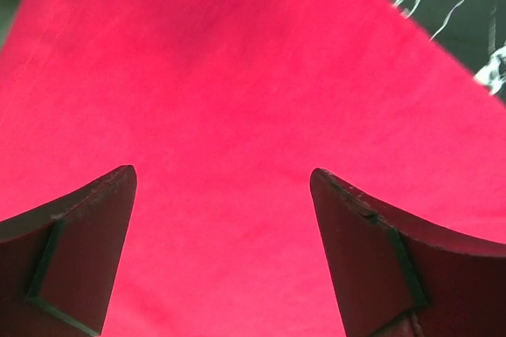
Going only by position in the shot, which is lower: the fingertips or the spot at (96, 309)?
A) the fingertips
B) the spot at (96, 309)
B
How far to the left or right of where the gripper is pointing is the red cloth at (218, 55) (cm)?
Left 0.4 centimetres.
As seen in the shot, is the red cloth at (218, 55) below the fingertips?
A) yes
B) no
B
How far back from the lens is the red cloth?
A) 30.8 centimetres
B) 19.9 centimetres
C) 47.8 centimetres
B
